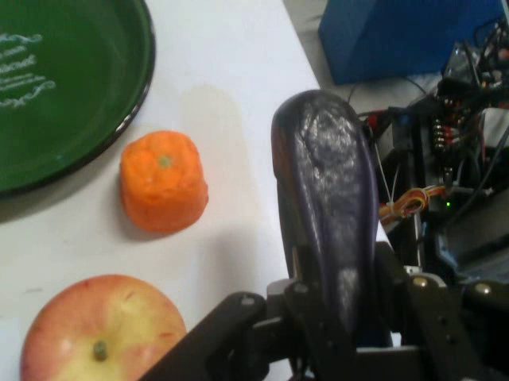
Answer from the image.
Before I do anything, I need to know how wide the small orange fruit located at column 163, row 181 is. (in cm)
5.2 cm
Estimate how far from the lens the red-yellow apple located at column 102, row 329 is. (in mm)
233 mm
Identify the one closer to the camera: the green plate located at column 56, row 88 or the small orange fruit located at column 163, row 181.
The small orange fruit
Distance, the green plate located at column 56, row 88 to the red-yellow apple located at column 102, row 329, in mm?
198 mm
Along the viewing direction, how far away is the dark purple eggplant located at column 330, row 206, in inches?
6.9 in
